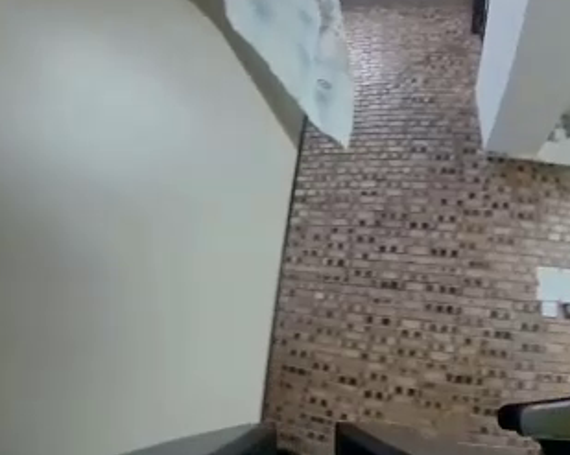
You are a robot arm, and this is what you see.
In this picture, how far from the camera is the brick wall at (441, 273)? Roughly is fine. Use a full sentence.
The brick wall at (441, 273) is at a depth of 1.5 m.
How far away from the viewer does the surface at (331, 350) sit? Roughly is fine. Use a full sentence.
From the viewpoint of this photo, the surface at (331, 350) is 1.7 m away.
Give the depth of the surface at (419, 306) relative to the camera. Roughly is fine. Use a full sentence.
From where the picture was taken, the surface at (419, 306) is about 1.5 m away.
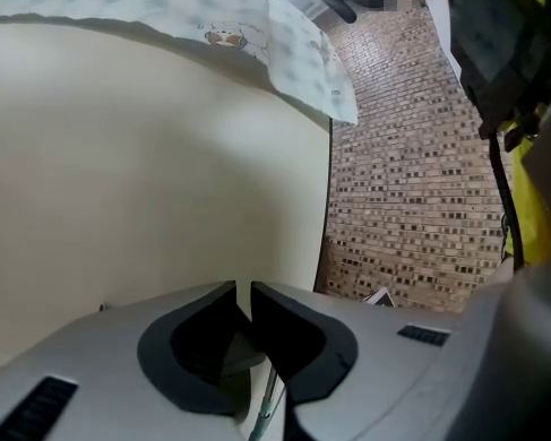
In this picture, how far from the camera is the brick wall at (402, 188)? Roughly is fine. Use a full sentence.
The brick wall at (402, 188) is at a depth of 1.4 m.
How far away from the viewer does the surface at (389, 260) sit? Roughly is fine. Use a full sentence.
From the viewpoint of this photo, the surface at (389, 260) is 1.5 m away.
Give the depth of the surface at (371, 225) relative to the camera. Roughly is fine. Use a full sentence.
From where the picture was taken, the surface at (371, 225) is about 1.7 m away.
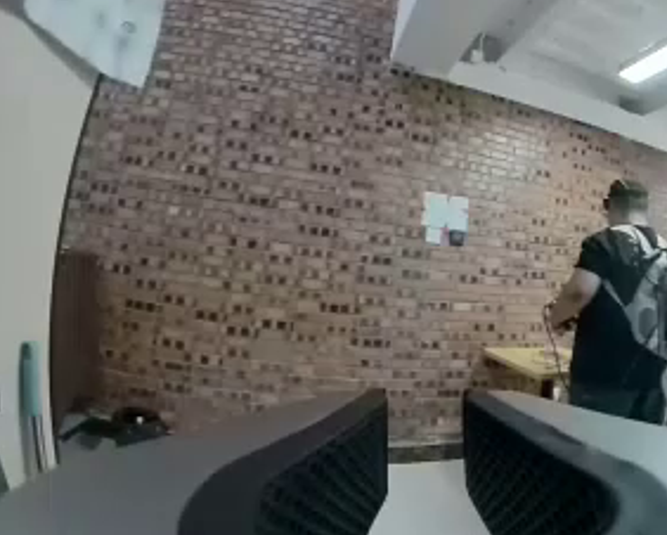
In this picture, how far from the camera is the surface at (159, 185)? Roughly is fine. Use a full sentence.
The surface at (159, 185) is at a depth of 1.9 m.
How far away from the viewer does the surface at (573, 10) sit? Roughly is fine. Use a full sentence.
From the viewpoint of this photo, the surface at (573, 10) is 1.5 m away.
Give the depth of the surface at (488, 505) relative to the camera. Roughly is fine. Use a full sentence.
From where the picture was taken, the surface at (488, 505) is about 0.1 m away.
